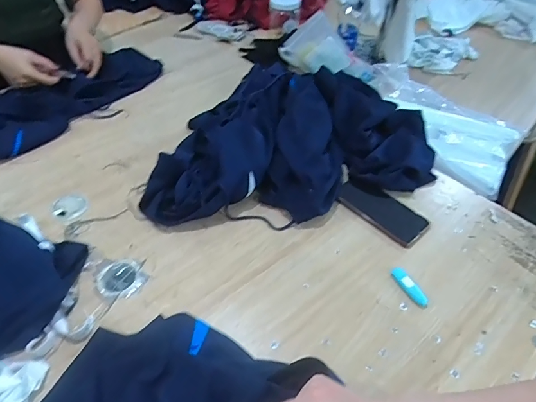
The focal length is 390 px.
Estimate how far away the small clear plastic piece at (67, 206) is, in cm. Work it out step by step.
Edge pixels: (51, 208), (87, 207)
Actual size ~ 6.3 cm
Size in pixels = sqrt((87 - 51)**2 + (208 - 207)**2) = 36 px
Depth = focal length * actual size / size in pixels = 390 * 6.3 / 36 = 68.2 cm
